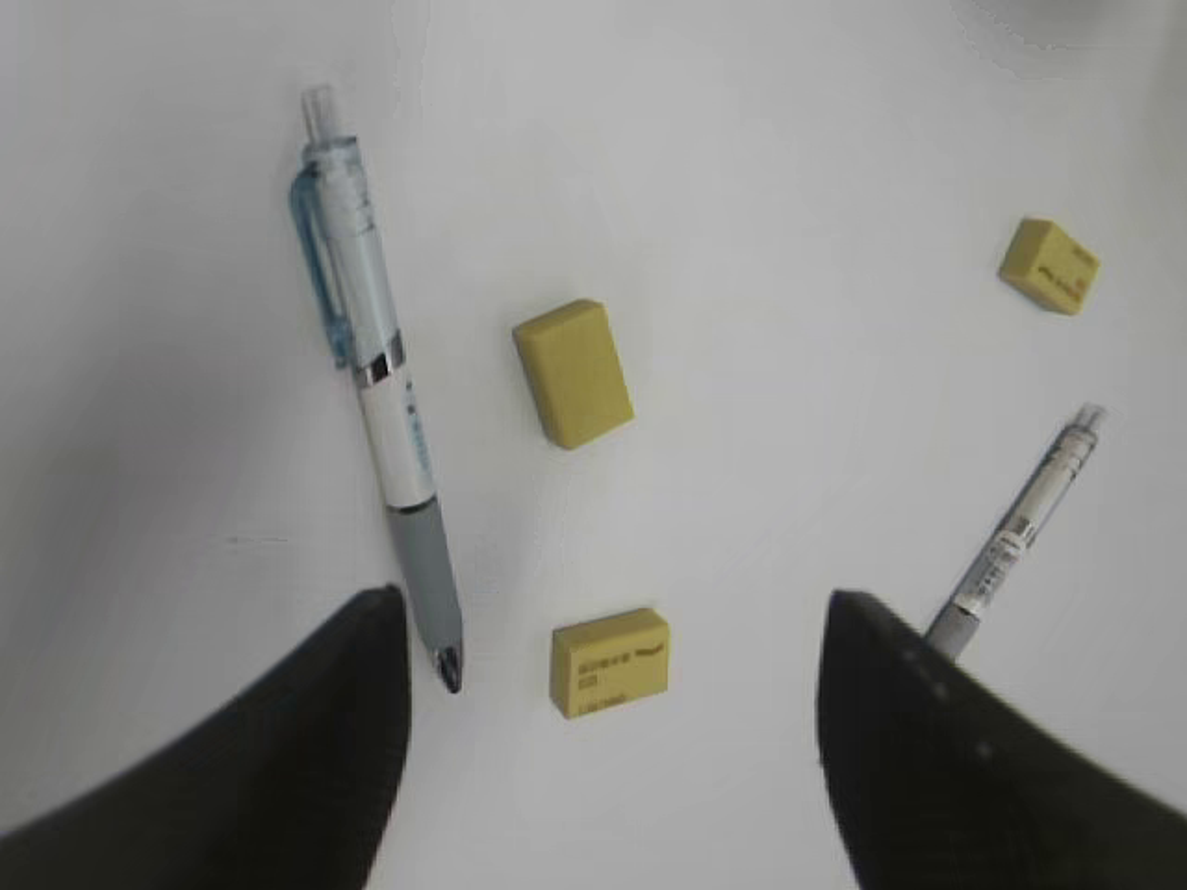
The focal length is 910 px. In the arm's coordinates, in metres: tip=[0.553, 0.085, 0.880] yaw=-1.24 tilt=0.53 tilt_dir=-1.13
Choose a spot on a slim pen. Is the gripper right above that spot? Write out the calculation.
Slim pen: pixel (381, 408)
Where the gripper would land: (377, 431)
Error right in the image: about 0.002 m
Error up in the image: about 0.006 m
Image right, in the arm's axes = (cos(yaw), sin(yaw)) = (cos(-1.24), sin(-1.24)) = (0.325, -0.946)
Image up, in the arm's axes = (-sin(yaw), cos(yaw)) = (0.946, 0.325)
Move = error right * image right + error up * image up = 0.002 * (0.325, -0.946) + 0.006 * (0.946, 0.325) = (0.006, 0.000) m
Target = tip + move = (0.553, 0.085) + (0.006, 0.000) = (0.559, 0.085) m
Distance to move = sqrt(0.006^2 + 0.000^2) = 0.006 m
Lined up (within 0.02 m)? 0.006 < 0.02, so yes
